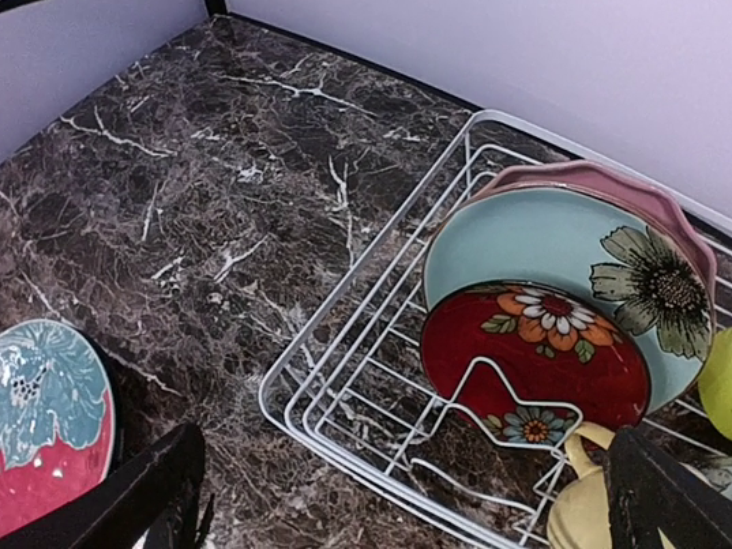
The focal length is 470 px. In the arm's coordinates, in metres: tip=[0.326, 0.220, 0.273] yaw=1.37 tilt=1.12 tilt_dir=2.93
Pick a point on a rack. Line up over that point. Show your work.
Rack: at (349, 391)
Going straight down, the gripper lands at: (401, 518)
Error right in the image ≈ -0.041 m
Error up in the image ≈ 0.102 m
Image right, in the arm's axes = (cos(yaw), sin(yaw)) = (cos(1.37), sin(1.37)) = (0.199, 0.980)
Image up, in the arm's axes = (-sin(yaw), cos(yaw)) = (-0.980, 0.199)
Move = error right × image right + error up × image up = -0.041 × (0.199, 0.980) + 0.102 × (-0.980, 0.199) = (-0.108, -0.020) m
New position = tip + move = (0.326, 0.220) + (-0.108, -0.020) = (0.218, 0.200) m
Distance to move = √((-0.108)² + (-0.020)²) = 0.110 m
Already lined up (within 0.02 m)? 0.110 ≥ 0.02, so no
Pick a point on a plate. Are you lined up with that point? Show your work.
Plate: at (563, 239)
Going straight down, the gripper lands at: (401, 518)
Error right in the image ≈ 0.092 m
Error up in the image ≈ 0.137 m
Image right, in the arm's axes = (cos(yaw), sin(yaw)) = (cos(1.37), sin(1.37)) = (0.199, 0.980)
Image up, in the arm's axes = (-sin(yaw), cos(yaw)) = (-0.980, 0.199)
Move = error right × image right + error up × image up = 0.092 × (0.199, 0.980) + 0.137 × (-0.980, 0.199) = (-0.116, 0.117) m
New position = tip + move = (0.326, 0.220) + (-0.116, 0.117) = (0.210, 0.337) m
Distance to move = √((-0.116)² + 0.117²) = 0.165 m
Lined up (within 0.02 m)? 0.165 ≥ 0.02, so no
